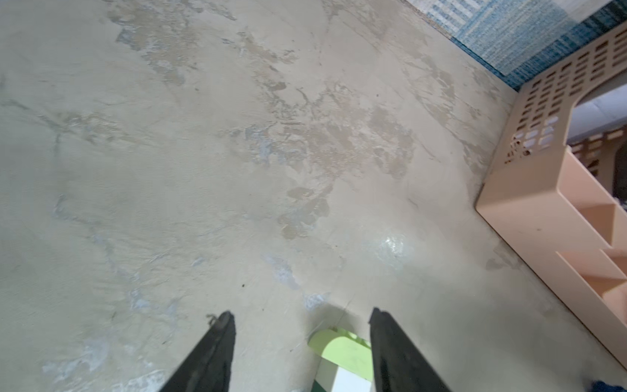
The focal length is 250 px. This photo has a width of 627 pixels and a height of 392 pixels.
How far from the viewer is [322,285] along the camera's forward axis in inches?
9.46

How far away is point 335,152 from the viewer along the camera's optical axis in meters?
0.284

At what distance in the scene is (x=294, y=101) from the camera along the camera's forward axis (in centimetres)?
28.1

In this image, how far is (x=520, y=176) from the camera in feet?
0.994

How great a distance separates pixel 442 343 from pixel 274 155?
0.252 metres

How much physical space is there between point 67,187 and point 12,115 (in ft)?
0.226

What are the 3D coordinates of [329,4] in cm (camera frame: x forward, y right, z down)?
(34.6, 2.3, -25.7)

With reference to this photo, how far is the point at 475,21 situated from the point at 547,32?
109mm

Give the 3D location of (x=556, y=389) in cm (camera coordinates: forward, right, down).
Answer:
(30.9, 28.2, 21.0)

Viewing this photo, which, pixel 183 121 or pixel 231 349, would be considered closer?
pixel 231 349

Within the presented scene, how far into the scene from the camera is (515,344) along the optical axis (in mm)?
304

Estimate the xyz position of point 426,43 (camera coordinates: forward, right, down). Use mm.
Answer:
(405, 186, -236)

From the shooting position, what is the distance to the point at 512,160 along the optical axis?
1.101 ft

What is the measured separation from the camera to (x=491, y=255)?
12.89 inches

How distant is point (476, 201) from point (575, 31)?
1.030ft

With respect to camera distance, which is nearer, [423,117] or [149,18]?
[149,18]

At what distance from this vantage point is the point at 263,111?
0.865 feet

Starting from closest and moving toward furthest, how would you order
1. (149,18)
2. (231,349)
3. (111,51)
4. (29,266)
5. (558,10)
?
(231,349)
(29,266)
(111,51)
(149,18)
(558,10)

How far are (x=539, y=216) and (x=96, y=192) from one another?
430 millimetres

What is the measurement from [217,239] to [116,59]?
184 mm

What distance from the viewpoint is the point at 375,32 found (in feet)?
1.201

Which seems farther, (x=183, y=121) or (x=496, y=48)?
(x=496, y=48)

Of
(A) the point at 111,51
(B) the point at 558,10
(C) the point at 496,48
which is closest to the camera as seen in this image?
(A) the point at 111,51
